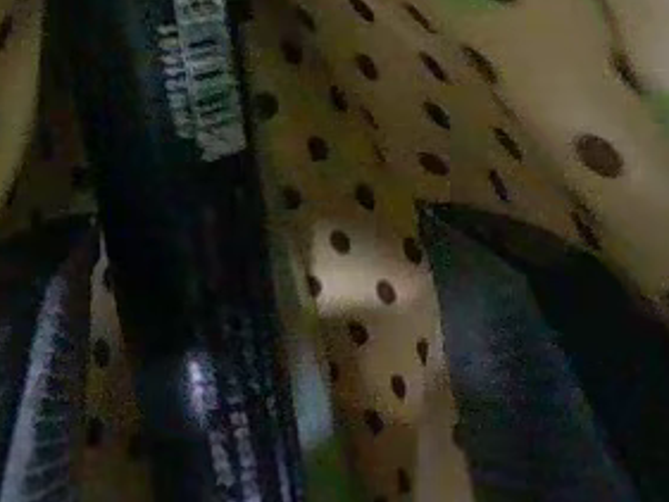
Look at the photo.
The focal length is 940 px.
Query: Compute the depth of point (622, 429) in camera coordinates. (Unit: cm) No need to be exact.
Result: Approximately 7 centimetres.
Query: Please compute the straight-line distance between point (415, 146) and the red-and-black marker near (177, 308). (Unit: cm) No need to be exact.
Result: Approximately 4 centimetres.
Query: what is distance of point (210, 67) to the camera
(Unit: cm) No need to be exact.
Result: Approximately 10 centimetres.
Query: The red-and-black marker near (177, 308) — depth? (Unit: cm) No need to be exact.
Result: Approximately 10 centimetres.
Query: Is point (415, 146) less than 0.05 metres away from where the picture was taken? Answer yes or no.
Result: No.
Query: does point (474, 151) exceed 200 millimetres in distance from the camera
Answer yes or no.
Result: No.
